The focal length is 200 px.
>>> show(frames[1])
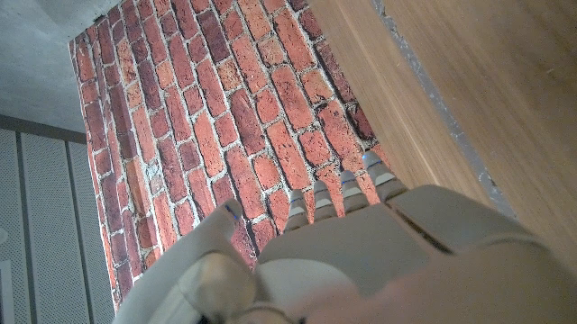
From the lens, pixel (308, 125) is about 52.7 cm away.
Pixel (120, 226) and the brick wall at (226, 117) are 48.0 cm apart.
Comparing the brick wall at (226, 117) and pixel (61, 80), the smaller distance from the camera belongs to the brick wall at (226, 117).
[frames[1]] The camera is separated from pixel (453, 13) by 15.3 cm.
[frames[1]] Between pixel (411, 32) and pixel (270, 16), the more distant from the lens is pixel (270, 16).
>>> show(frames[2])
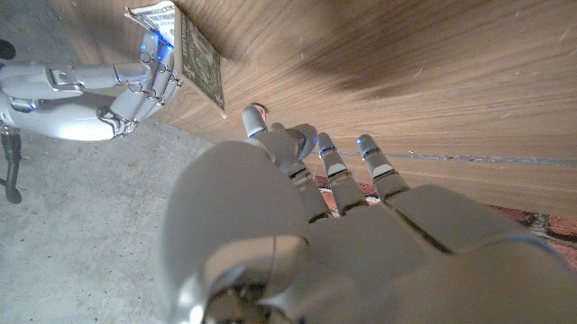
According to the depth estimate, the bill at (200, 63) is 19.4 cm from the camera.
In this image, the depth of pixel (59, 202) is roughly 68.5 cm.
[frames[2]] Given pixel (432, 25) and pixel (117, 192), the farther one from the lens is pixel (117, 192).
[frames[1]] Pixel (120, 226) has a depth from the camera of 65.3 cm.
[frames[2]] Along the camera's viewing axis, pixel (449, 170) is 33.4 cm out.
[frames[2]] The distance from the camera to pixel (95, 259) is 74.5 cm.
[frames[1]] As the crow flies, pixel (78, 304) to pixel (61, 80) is 105.9 cm.
